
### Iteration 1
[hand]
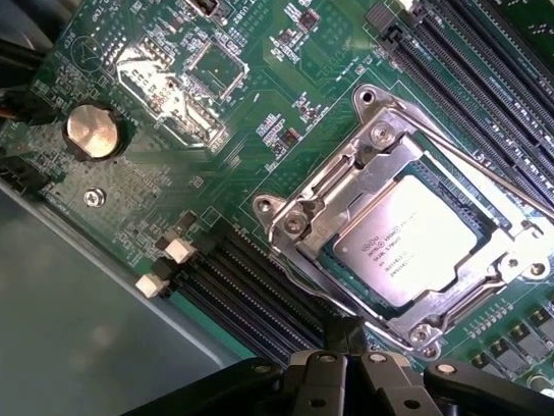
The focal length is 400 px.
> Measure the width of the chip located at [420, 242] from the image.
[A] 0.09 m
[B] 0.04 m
B

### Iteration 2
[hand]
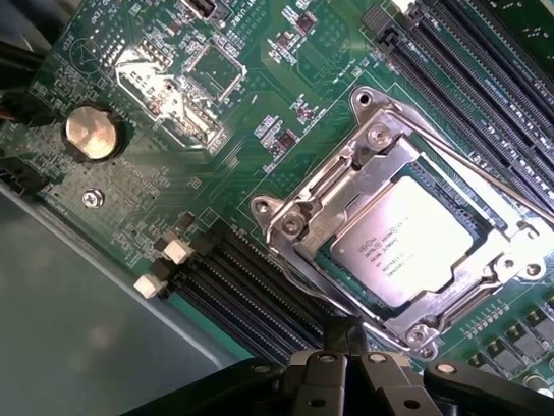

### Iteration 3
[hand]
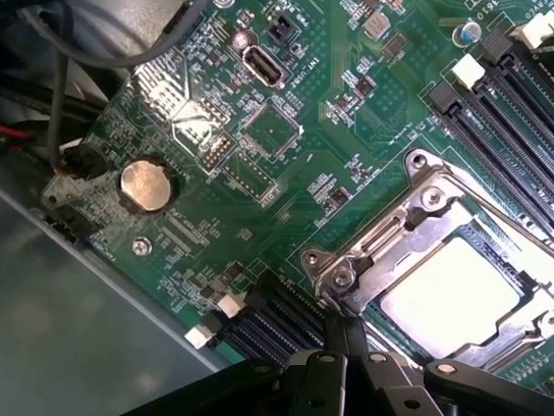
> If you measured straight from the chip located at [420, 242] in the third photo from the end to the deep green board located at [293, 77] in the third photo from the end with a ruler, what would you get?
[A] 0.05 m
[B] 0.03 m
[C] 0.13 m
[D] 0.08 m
D
